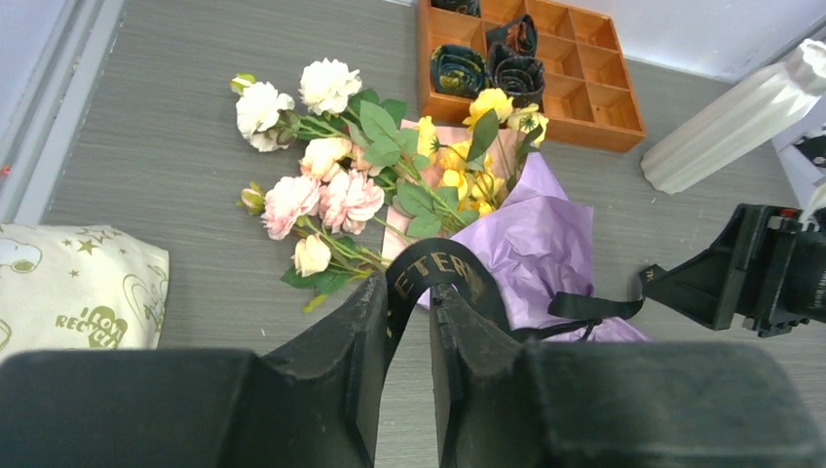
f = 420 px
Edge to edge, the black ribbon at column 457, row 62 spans 8 centimeters.
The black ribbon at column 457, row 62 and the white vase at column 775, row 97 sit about 38 centimeters from each other.
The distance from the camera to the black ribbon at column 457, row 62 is 58 centimeters.
